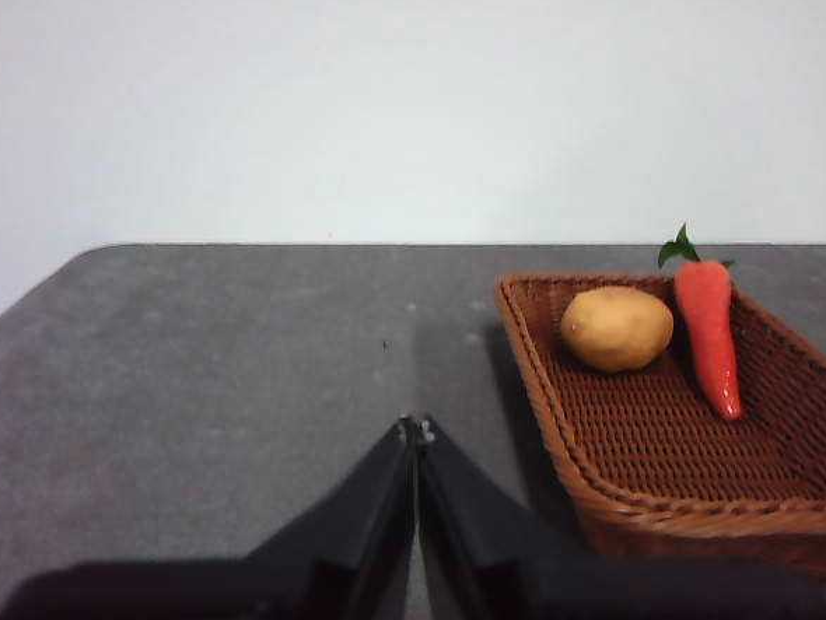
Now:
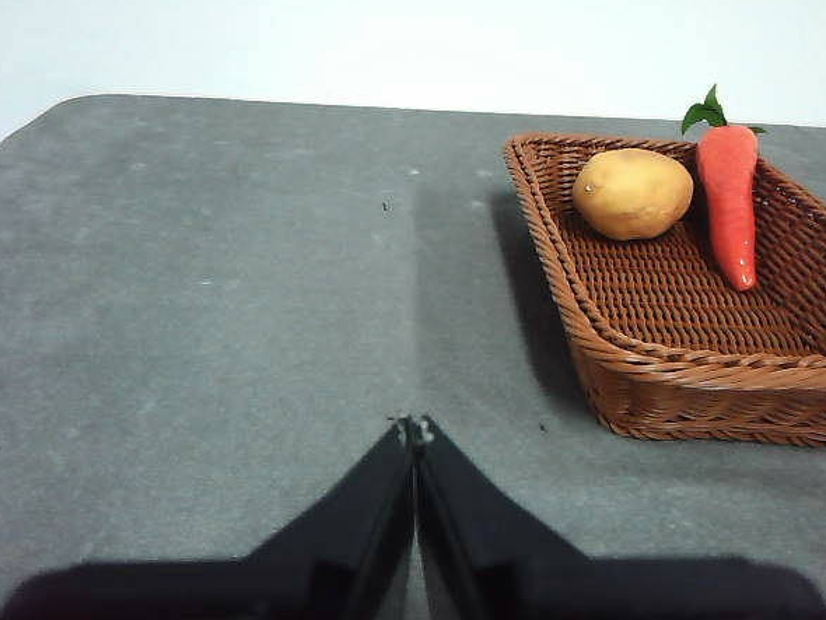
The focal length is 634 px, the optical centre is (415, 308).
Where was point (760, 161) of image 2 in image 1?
[735, 292]
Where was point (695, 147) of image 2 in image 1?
[672, 281]
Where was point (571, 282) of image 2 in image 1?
[561, 428]
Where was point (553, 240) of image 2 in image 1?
[543, 384]
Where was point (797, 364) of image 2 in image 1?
[779, 508]
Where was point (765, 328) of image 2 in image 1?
[754, 458]
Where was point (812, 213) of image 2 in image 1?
[787, 343]
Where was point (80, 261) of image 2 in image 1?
[96, 415]
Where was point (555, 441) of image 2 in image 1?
hidden
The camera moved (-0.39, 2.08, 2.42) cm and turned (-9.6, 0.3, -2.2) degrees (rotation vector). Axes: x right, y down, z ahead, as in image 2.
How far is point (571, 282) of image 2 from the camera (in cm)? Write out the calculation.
In image 1: (561, 428)
Lens distortion: small
With the camera's turn undone = (561, 428) rotated by (9.6, -0.3, 2.2) degrees = (552, 326)
Parallax in y = 326 - 282 = 44 px
Pixels from centre = 326 - 308 = 18 px
Depth = (focal length * move down - pixels from centre * move ahead) / parallax = (634 * 2.08 - 18 * 2.42) / 44 = (1318.72 - 43.56) / 44 = 1275.16 / 44 = 29.0 cm
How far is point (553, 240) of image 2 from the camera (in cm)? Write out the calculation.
In image 1: (543, 384)
Lens distortion: small
With the camera's turn undone = (543, 384) rotated by (9.6, -0.3, 2.2) degrees = (538, 282)
Parallax in y = 282 - 240 = 42 px
Pixels from centre = 282 - 308 = -26 px
Depth = (focal length * move down - pixels from centre * move ahead) / parallax = (634 * 2.08 - (-26) * 2.42) / 42 = (1318.72 - (-62.92)) / 42 = 1381.64 / 42 = 32.9 cm
